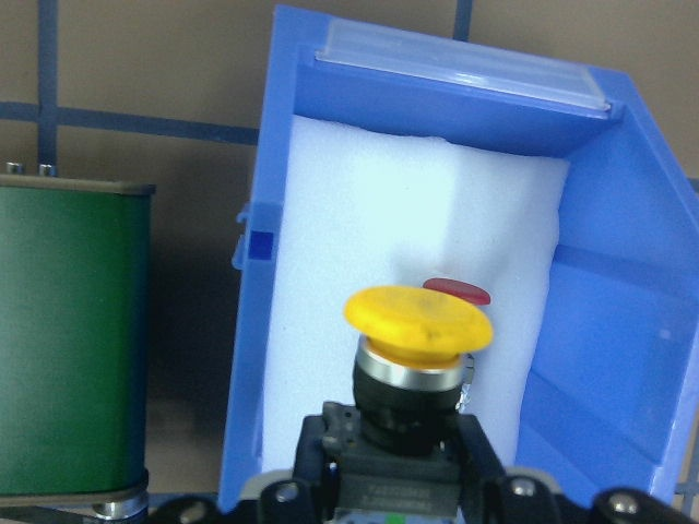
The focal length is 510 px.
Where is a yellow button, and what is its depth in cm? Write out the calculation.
Pixel: (416, 326)
Edges: (345, 317), (491, 338)
Span in the image = √((491 − 345)² + (338 − 317)²) = 148 px
Physical span ≈ 4.4 cm
Distance = focal length × physical span / span in the image = 510 × 4.4 / 148 = 15.2 cm
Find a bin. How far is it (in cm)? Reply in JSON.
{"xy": [609, 397], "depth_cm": 26.3}
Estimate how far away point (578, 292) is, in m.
0.29
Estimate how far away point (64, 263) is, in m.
0.23
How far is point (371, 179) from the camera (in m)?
0.29
